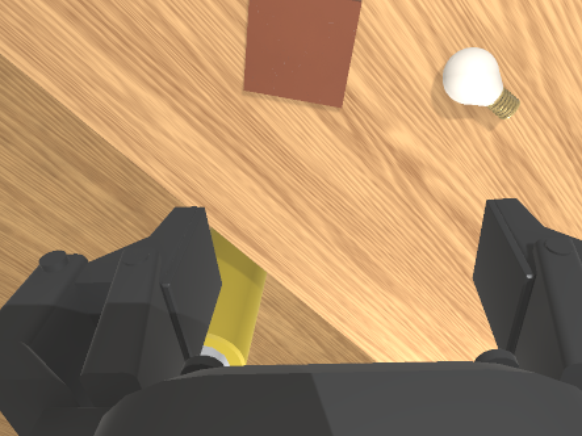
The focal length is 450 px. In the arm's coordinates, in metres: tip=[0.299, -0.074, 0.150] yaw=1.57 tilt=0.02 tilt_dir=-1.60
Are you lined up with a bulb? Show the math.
Bulb: at (478, 82)
Where the gripper would land: (348, 34)
Gap right in the picture ≈ 0.081 m
Gap up in the picture ≈ -0.024 m
Picture right, in the arm's axes = (cos(yaw), sin(yaw)) = (cos(1.57), sin(1.57)) = (0.001, 1.000)
Picture up, in the arm's axes = (-sin(yaw), cos(yaw)) = (-1.000, 0.001)
Move = gap right · picture right + gap up · picture up = 0.081 · (0.001, 1.000) + (-0.024) · (-1.000, 0.001) = (0.024, 0.081) m
Goal = tip + move = (0.299, -0.074) + (0.024, 0.081) = (0.323, 0.007) m
Length of the move = √(0.024² + 0.081²) = 0.084 m
Lined up (within 0.02 m)? 0.084 ≥ 0.02, so no
